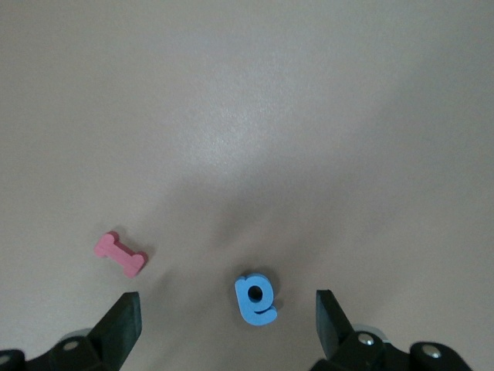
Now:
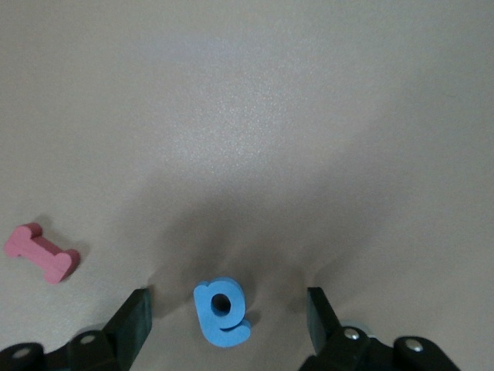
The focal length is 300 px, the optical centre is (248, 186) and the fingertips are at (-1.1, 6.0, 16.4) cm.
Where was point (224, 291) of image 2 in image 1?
[258, 284]
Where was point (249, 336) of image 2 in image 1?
[276, 317]
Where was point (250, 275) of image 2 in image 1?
[276, 271]
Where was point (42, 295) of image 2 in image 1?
[123, 286]
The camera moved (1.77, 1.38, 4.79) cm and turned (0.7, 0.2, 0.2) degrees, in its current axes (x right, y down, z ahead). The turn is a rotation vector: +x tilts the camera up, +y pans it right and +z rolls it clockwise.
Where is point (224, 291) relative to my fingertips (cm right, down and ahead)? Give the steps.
Same point in image 1: (258, 284)
Lens distortion: small
Corrected for the turn = (258, 284) rotated by (-0.7, -0.2, -0.2) degrees = (257, 288)
Parallax in x = 257 - 224 = 33 px
Pixels from centre = 257 - 248 = 9 px
Depth = (focal length * move right - pixels from centre * move ahead) / parallax = (300 * 1.77 - 9 * 4.79) / 33 = (531 - 43.11) / 33 = 487.89 / 33 = 14.8 cm
Right of the camera = (x - centre x) * depth / focal length = (224 - 248) * 14.8 / 300 = -1.2 cm
Down from the camera = (y - centre y) * depth / focal length = (291 - 186) * 14.8 / 300 = 5.2 cm
Offset = (right, down, depth) - fingertips = (-1.2, 5.2, 14.8) - (-1.1, 6.0, 16.4) = (-0.1, -0.8, -1.6) cm
Between the fingers? yes
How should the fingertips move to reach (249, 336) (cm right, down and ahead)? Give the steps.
Same point in image 1: (276, 317)
Lens distortion: small
Corrected for the turn = (276, 317) rotated by (-0.7, -0.2, -0.2) degrees = (276, 321)
Parallax in x = 276 - 249 = 27 px
Pixels from centre = 276 - 248 = 28 px
Depth = (focal length * move right - pixels from centre * move ahead) / parallax = (300 * 1.77 - 28 * 4.79) / 27 = (531 - 134.12) / 27 = 396.88 / 27 = 14.7 cm
Right of the camera = (x - centre x) * depth / focal length = (249 - 248) * 14.7 / 300 = 0.0 cm
Down from the camera = (y - centre y) * depth / focal length = (336 - 186) * 14.7 / 300 = 7.3 cm
Offset = (right, down, depth) - fingertips = (0.0, 7.3, 14.7) - (-1.1, 6.0, 16.4) = (1.1, 1.3, -1.7) cm
Between the fingers? maybe
